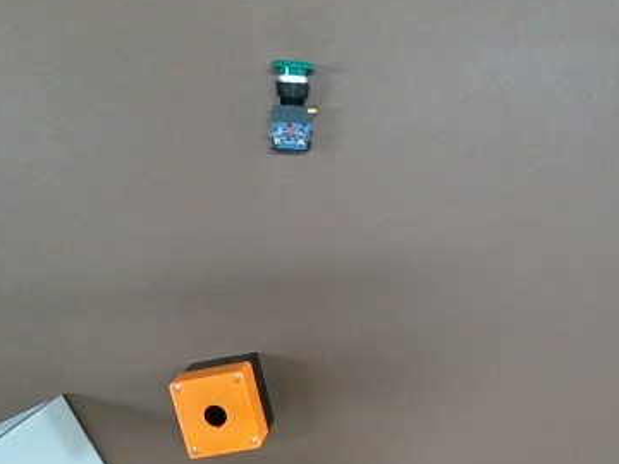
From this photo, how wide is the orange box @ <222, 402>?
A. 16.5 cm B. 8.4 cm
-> B
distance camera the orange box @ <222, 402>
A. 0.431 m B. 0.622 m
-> B
